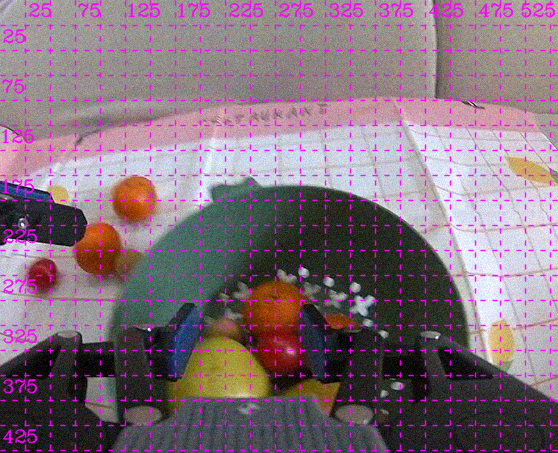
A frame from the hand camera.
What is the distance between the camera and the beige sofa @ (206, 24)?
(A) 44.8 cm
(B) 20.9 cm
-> (A)
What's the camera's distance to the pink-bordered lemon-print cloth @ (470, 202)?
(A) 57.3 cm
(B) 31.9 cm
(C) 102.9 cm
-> (B)
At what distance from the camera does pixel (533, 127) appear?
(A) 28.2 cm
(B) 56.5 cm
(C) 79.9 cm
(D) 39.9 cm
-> (D)
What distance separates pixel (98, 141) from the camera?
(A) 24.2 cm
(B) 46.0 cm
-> (B)
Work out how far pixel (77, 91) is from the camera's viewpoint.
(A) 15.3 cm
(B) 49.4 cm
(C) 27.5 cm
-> (B)
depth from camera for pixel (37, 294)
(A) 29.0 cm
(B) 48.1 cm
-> (A)
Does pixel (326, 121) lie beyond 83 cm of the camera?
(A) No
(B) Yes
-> (A)
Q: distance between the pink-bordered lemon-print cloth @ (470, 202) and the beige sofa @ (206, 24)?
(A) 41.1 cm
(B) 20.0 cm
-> (A)
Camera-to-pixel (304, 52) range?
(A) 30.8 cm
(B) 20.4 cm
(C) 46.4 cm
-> (C)
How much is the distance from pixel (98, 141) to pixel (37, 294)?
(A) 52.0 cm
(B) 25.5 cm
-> (B)
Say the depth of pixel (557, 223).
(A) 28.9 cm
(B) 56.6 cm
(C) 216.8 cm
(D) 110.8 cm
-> (A)
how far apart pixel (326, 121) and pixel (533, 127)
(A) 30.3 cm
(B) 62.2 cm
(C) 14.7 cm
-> (A)
